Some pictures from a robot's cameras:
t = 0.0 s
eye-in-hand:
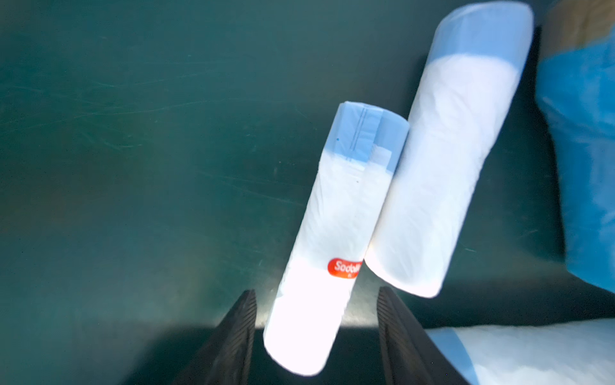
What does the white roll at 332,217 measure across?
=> ~39 millimetres
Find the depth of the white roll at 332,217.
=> ~118 millimetres
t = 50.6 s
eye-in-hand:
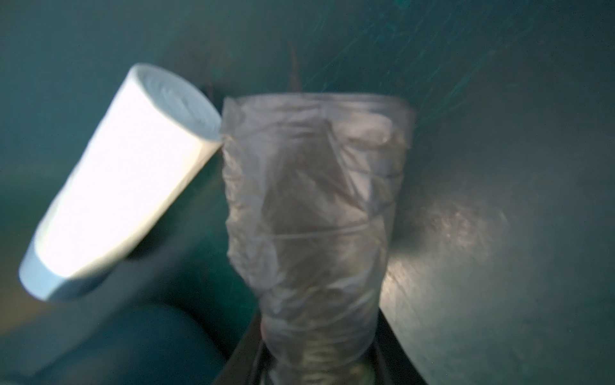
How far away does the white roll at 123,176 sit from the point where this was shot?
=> ~108 millimetres
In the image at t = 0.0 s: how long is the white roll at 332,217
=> ~142 millimetres
